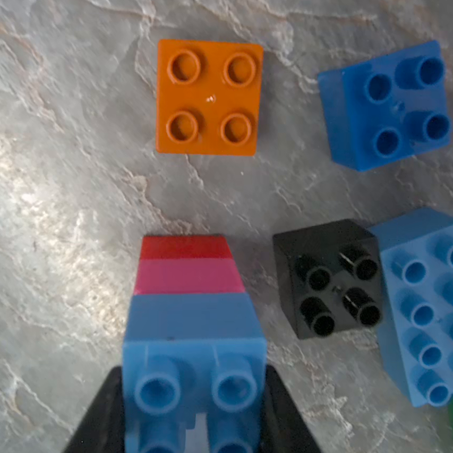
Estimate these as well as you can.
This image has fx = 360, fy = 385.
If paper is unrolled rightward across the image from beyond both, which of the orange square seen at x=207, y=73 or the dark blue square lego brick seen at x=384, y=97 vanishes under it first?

the orange square

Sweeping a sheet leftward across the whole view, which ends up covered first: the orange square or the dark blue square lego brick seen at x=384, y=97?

the dark blue square lego brick

